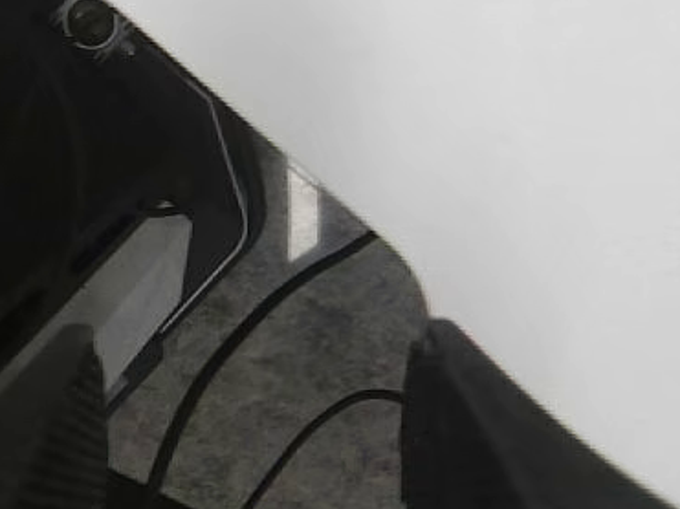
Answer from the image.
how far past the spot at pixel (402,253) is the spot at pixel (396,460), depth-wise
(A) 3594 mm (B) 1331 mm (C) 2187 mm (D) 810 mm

D

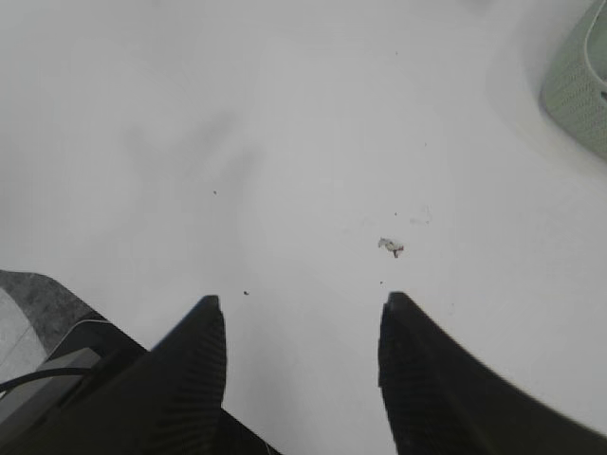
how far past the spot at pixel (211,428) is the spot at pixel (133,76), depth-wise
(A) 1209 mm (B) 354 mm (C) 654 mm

B

